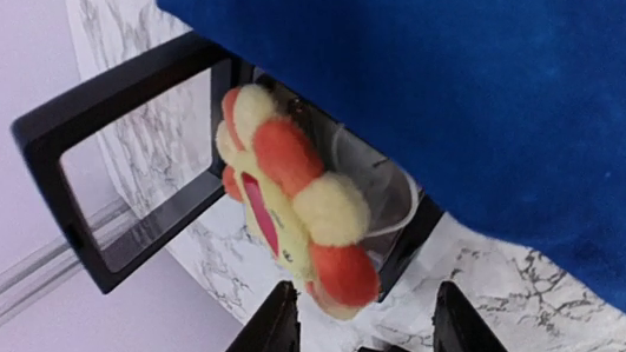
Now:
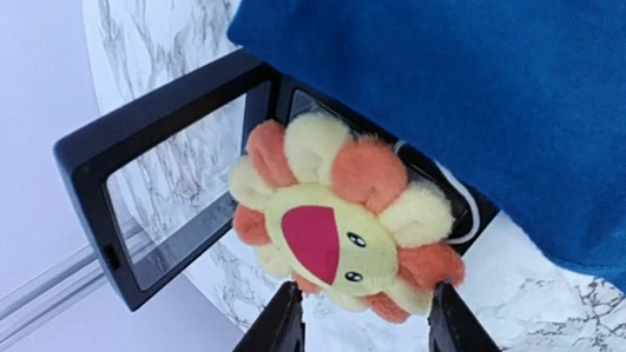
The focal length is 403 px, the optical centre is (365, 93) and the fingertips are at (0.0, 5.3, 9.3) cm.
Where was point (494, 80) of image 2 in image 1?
[396, 37]
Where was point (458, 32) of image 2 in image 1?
out of view
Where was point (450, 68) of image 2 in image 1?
[351, 24]
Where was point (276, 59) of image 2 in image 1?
[193, 23]
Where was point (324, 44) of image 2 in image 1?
[231, 4]
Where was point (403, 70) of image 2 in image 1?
[304, 26]
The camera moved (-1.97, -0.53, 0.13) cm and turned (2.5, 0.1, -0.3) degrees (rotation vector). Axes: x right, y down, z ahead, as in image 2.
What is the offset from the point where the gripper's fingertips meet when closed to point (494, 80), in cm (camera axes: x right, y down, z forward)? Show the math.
Same point in image 1: (396, 37)
Lens distortion: small
Corrected for the turn = (396, 37) rotated by (-2.5, -0.1, 0.3) degrees = (395, 55)
Disparity in x = 395 − 494 = -99 px
Pixels from centre = 395 − 365 = 30 px
Depth = (focal length × move right − pixels from centre × move ahead) ÷ disparity = (403 × (-1.97) − 30 × 0.13) ÷ (-99) = (-793.91 − 3.9) ÷ (-99) = -797.81 ÷ (-99) = 8.1 cm
Right of the camera = (x − centre x) × depth ÷ focal length = (494 − 365) × 8.1 ÷ 403 = 2.6 cm
Down from the camera = (y − centre y) × depth ÷ focal length = (80 − 93) × 8.1 ÷ 403 = -0.3 cm
From the fingertips = (right, down, depth) − fingertips = (2.6, -0.3, 8.1) − (0.0, 5.3, 9.3) = (2.6, -5.6, -1.2) cm
Would the fingertips close on that exact spot? no
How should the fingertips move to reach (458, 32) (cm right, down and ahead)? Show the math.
Same point in image 1: out of view, so can't triangulate
Depth by eye ≈ 7.7 cm
Right of the camera = (x − centre x) × depth ÷ focal length = (458 − 365) × 7.7 ÷ 403 = 1.8 cm
Down from the camera = (y − centre y) × depth ÷ focal length = (32 − 93) × 7.7 ÷ 403 = -1.2 cm
From the fingertips = (right, down, depth) − fingertips = (1.8, -1.2, 7.7) − (0.0, 5.3, 9.3) = (1.8, -6.5, -1.6) cm
Would the fingertips close on that exact spot? no
